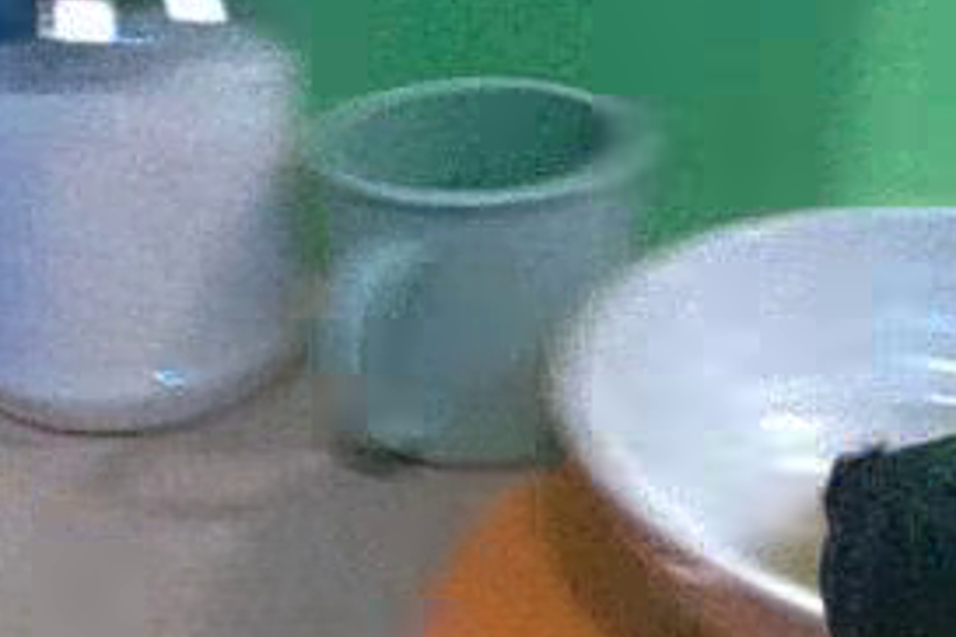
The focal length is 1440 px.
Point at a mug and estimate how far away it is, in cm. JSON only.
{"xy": [478, 197], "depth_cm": 33.1}
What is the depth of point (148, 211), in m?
0.363
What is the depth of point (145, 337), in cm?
37.9
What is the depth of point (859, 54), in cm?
43.1
